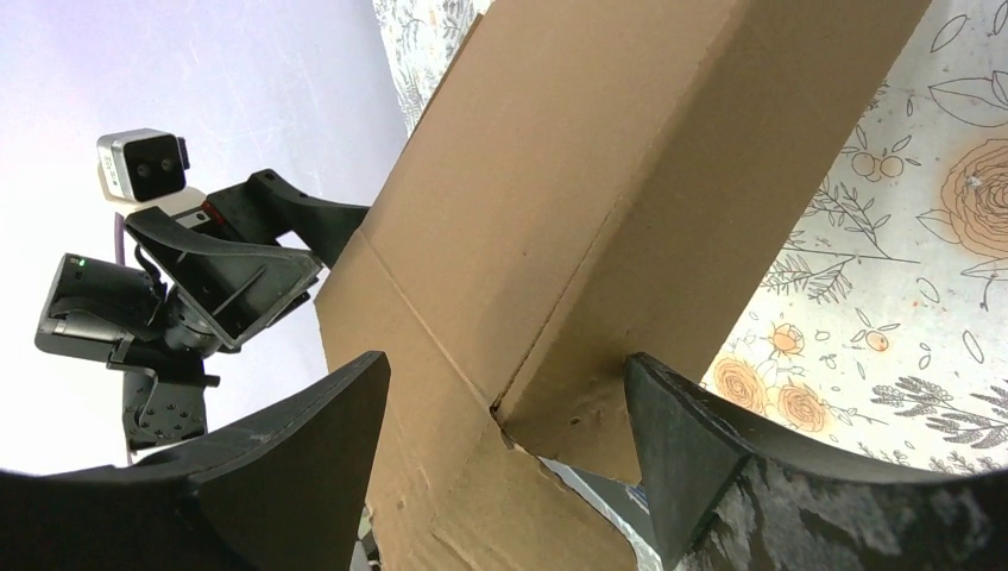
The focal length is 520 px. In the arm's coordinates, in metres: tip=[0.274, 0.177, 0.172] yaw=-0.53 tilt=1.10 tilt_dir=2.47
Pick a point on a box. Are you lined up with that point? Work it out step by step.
Box: pixel (624, 145)
Where the gripper would land, going straight down: (506, 354)
Offset right in the image ≈ -0.016 m (as if seen from straight overhead; perspective puts the point's pixel right of the landing spot)
Offset up in the image ≈ 0.047 m
Image right, in the arm's axes = (cos(yaw), sin(yaw)) = (cos(-0.53), sin(-0.53)) = (0.863, -0.506)
Image up, in the arm's axes = (-sin(yaw), cos(yaw)) = (0.506, 0.863)
Move = offset right · image right + offset up · image up = -0.016 · (0.863, -0.506) + 0.047 · (0.506, 0.863) = (0.010, 0.049) m
New position = tip + move = (0.274, 0.177) + (0.010, 0.049) = (0.284, 0.226) m
Length of the move = √(0.010² + 0.049²) = 0.050 m
Lined up (within 0.02 m)? 0.050 ≥ 0.02, so no
